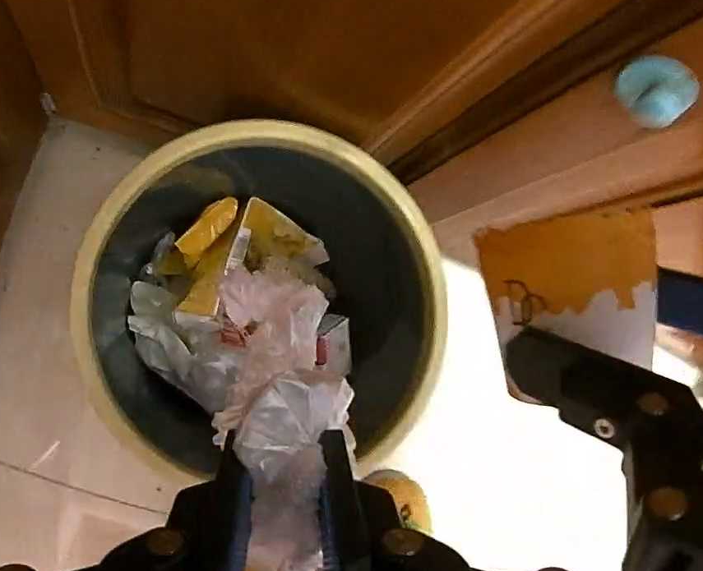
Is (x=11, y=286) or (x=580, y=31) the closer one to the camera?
(x=580, y=31)

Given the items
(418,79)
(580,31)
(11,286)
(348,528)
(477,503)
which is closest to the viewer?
(348,528)

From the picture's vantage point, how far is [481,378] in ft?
2.032

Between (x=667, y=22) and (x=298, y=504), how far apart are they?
0.206 metres

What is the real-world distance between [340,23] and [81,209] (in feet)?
1.165

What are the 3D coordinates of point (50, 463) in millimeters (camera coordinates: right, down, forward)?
(-298, 178, 420)

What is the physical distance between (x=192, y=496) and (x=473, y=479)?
1.921 feet

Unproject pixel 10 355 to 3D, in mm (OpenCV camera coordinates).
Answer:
(-332, 66, 412)

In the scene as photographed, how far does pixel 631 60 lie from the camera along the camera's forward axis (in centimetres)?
17.5

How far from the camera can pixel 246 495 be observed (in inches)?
3.70

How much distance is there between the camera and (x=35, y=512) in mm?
410

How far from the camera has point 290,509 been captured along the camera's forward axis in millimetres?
106

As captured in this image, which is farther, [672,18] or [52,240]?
[52,240]

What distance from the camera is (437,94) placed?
25.7 cm

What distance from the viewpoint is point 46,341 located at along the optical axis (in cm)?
42.9

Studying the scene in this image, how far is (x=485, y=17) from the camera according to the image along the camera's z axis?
0.190m

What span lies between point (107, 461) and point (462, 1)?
48.7cm

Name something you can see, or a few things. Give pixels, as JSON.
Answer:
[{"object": "round bin", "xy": [106, 252]}]
